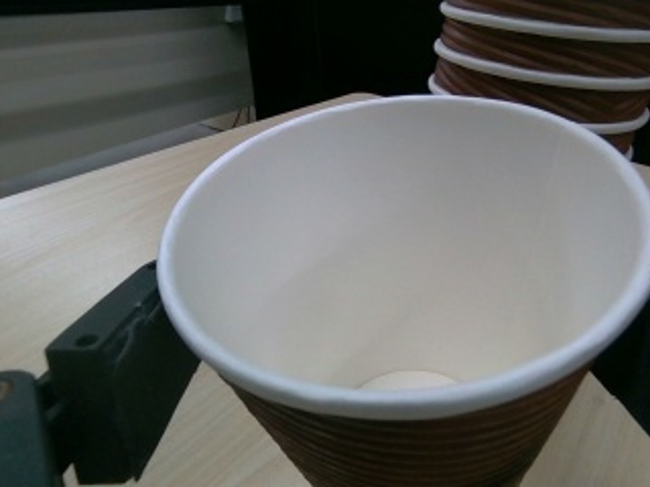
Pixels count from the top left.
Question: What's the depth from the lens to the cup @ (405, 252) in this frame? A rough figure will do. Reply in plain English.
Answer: Along the camera's viewing axis, the cup @ (405, 252) is 12 cm out.

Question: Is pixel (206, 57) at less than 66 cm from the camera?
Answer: no

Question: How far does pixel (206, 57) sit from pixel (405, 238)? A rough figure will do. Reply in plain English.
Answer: Pixel (405, 238) and pixel (206, 57) sit about 166 cm from each other.

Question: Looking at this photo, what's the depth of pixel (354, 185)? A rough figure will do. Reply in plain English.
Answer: The scene depth at pixel (354, 185) is 11 cm.

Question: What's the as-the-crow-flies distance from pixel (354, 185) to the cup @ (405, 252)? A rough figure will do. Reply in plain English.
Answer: The direct distance between pixel (354, 185) and the cup @ (405, 252) works out to 3 cm.

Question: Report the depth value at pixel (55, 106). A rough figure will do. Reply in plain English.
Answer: Pixel (55, 106) appears at a camera distance of 129 cm.

